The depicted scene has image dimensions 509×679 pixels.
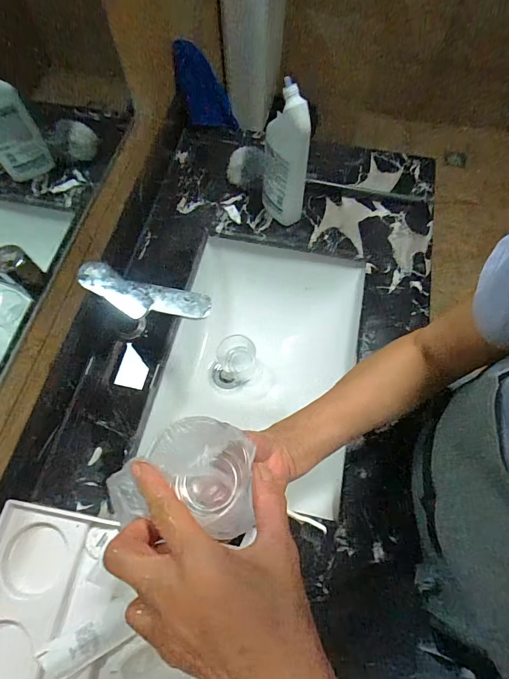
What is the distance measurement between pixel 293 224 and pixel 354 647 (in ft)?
2.03

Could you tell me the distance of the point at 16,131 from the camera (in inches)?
25.68

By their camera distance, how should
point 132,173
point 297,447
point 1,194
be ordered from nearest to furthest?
1. point 297,447
2. point 132,173
3. point 1,194

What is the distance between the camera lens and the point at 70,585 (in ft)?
1.46

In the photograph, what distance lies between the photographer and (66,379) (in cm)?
55.0

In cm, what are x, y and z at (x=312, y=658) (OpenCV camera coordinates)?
(3.0, 16.6, 19.6)

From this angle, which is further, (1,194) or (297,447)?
(1,194)

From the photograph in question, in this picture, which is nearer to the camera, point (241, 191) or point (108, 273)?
point (108, 273)

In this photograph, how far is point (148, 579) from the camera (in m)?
0.22

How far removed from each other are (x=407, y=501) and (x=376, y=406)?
189 mm

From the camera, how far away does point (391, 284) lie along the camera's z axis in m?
0.64

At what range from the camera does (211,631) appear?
20.1 centimetres

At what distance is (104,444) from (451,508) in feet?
1.46

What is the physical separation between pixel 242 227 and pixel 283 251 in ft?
0.28

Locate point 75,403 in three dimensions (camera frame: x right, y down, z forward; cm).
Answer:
(-26.2, 9.4, 55.2)

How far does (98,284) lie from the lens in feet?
1.52

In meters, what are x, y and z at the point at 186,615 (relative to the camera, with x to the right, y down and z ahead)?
(-0.037, 0.149, 0.204)

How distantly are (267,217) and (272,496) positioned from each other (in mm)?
546

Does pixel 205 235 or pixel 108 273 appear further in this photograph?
pixel 205 235

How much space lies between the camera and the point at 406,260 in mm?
662

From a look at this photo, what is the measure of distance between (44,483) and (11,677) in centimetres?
20.1

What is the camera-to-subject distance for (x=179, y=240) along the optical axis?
671mm

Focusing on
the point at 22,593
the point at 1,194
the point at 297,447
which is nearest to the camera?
the point at 297,447
